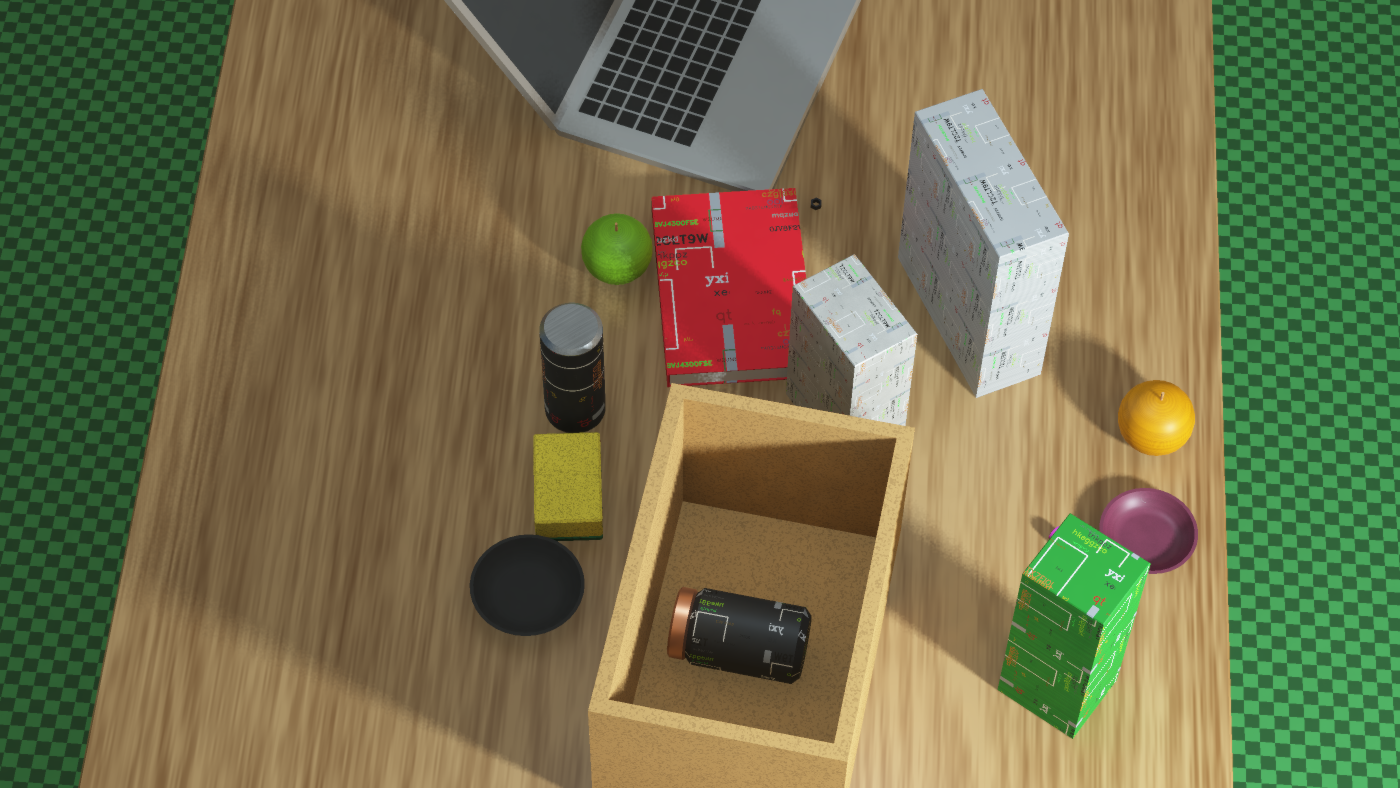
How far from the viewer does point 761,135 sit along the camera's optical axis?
2.71 m

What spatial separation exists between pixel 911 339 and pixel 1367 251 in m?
1.42

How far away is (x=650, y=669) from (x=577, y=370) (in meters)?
0.26

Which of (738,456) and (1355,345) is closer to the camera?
(738,456)

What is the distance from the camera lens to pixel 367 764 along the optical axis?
7.828 feet

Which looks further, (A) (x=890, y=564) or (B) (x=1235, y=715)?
(B) (x=1235, y=715)

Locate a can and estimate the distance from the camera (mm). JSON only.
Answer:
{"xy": [573, 367], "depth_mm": 2457}

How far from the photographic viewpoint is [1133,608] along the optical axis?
230.5cm

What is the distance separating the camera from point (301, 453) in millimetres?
2540

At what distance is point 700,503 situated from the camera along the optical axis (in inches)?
98.89

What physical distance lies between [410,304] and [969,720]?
629mm

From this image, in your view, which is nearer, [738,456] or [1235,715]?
[738,456]

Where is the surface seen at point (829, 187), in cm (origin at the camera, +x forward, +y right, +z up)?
(269.4, 11.9, 18.9)

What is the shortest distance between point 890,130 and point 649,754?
730 millimetres

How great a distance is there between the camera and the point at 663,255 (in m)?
2.63

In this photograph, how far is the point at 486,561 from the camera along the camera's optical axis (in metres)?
2.47

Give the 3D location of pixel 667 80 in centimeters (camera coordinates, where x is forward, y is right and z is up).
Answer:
(274.2, -3.0, 29.3)

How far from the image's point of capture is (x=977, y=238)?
2.43 meters
